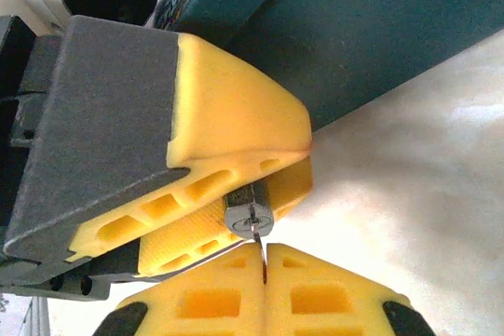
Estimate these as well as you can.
Question: Please find the distance between the key seen at x=262, y=256 and the gripper's fingertips.
Answer: 0.012 metres

Question: Is the padlock seen at x=250, y=220 positioned less than 0.03 metres from the arm's fingertips? Write 1 for yes and 0 for no.
Answer: 1

Question: In the wrist cam view, is the tin seen at x=383, y=0 up or down from where the gripper points, and by how much?
Answer: 0.060 metres up

Question: How far to go forward till I'm level with the tin seen at x=383, y=0?
Answer: 0.037 metres

Question: which way to nudge the arm for the tin seen at x=383, y=0, left or right
Answer: right

